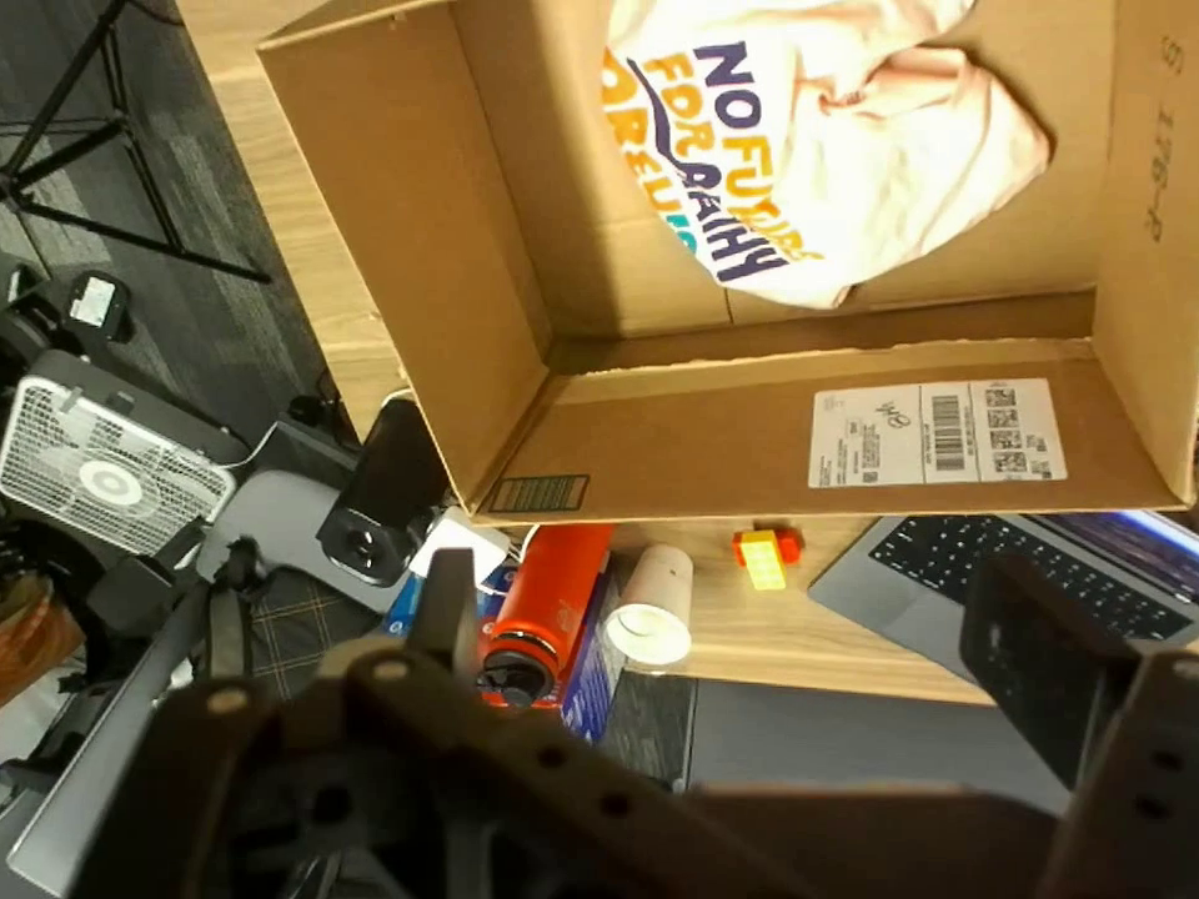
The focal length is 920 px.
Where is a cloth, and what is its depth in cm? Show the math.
Location: (858, 186)
Opposite edges: (623, 154), (1049, 154)
Span in pixels = 1049 − 623 = 426 px
Physical span ≈ 30.0 cm
Depth = focal length × physical span / span in pixels = 920 × 30.0 / 426 = 64.8 cm
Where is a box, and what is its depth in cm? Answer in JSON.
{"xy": [686, 430], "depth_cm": 68.9}
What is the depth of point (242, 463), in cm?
217.5
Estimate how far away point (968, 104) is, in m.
0.62
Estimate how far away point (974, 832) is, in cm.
9.0
